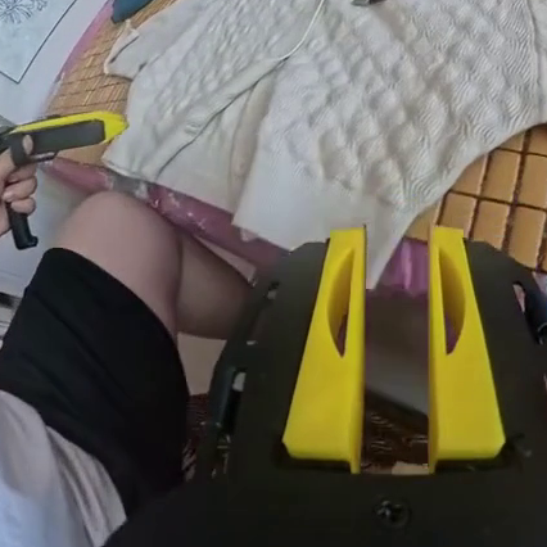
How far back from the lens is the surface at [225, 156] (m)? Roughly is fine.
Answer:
0.34 meters from the camera.
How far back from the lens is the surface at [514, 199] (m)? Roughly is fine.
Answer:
0.19 meters from the camera.
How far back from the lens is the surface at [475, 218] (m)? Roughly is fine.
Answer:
0.20 meters from the camera.
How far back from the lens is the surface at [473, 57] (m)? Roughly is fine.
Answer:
0.21 meters from the camera.
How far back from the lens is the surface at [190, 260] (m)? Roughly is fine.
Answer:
0.49 meters from the camera.
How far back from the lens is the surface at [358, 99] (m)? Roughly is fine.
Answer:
0.26 meters from the camera.
